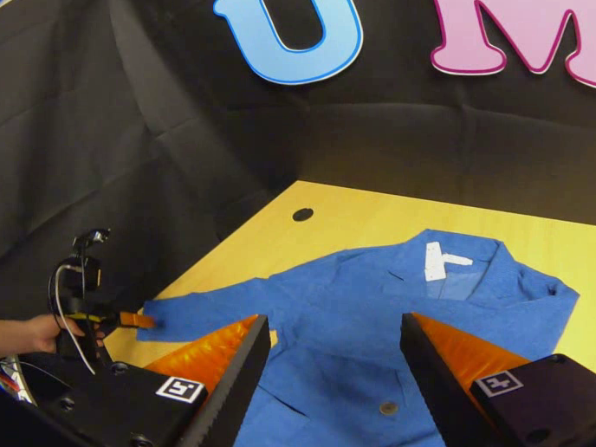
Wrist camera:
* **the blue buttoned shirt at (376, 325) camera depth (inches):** 14.9
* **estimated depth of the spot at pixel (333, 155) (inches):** 25.4
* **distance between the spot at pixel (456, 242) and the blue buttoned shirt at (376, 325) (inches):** 8.7
